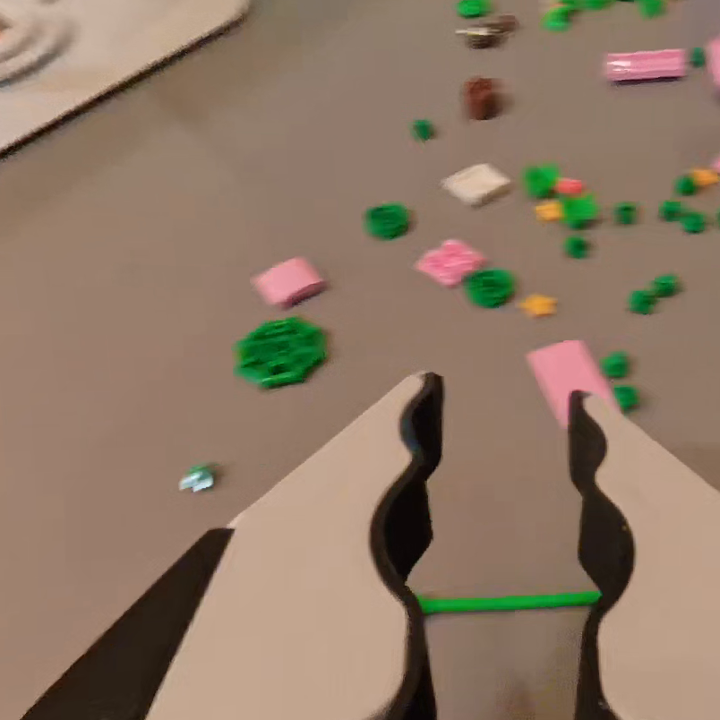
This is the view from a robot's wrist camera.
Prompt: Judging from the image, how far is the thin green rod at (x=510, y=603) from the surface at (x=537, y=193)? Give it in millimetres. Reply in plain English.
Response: The distance separating the thin green rod at (x=510, y=603) and the surface at (x=537, y=193) is roughly 164 millimeters.

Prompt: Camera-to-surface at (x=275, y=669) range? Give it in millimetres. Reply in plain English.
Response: The surface at (x=275, y=669) lies at roughly 76 millimeters from the camera.

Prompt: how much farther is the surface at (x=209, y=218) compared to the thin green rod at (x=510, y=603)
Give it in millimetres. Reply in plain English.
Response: The distance from the camera to the surface at (x=209, y=218) exceeds that to the thin green rod at (x=510, y=603) by 139 millimeters.

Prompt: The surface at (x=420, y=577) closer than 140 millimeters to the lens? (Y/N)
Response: N

